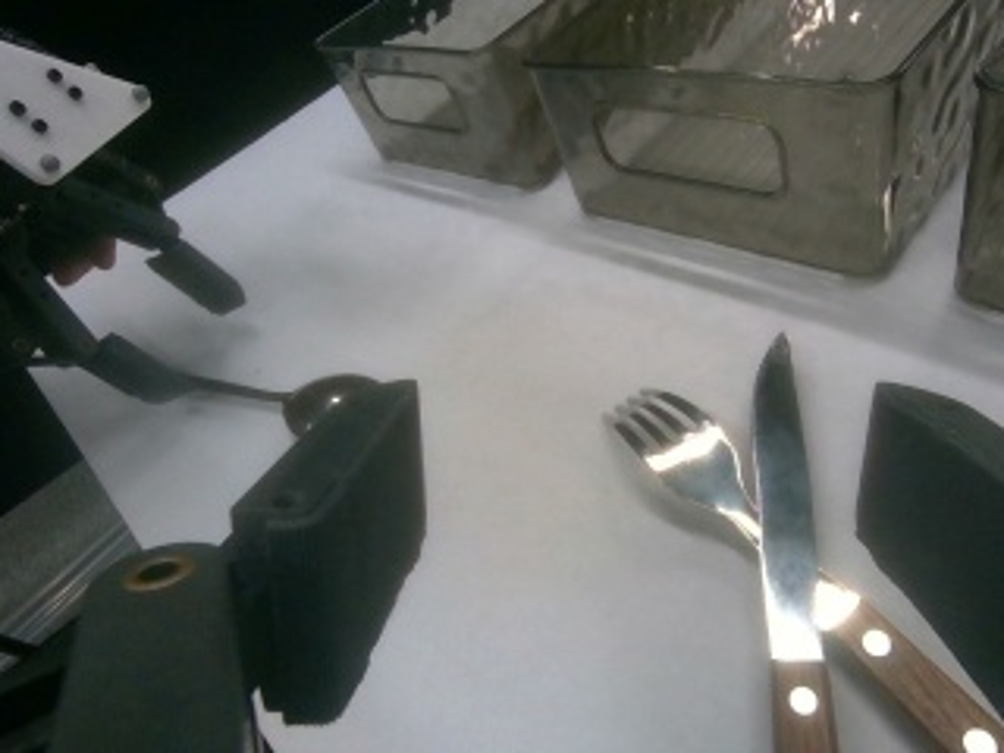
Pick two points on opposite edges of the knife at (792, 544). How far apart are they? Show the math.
Real size: about 1.4 cm
Edges: (761, 548), (814, 543)
Apparent size = sqrt((814 - 761)^2 + (548 - 543)^2) = 53 px
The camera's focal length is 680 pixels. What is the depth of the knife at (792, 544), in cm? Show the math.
Distance from the camera = focal length * real size / apparent size = 680 * 1.4 / 53 = 18.0 cm
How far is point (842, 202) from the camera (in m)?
0.226
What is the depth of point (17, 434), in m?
1.117
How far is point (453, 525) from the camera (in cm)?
22.9
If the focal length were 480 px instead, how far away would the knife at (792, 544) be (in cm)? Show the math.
Distance from the camera = focal length * real size / apparent size = 480 * 1.4 / 53 = 12.7 cm
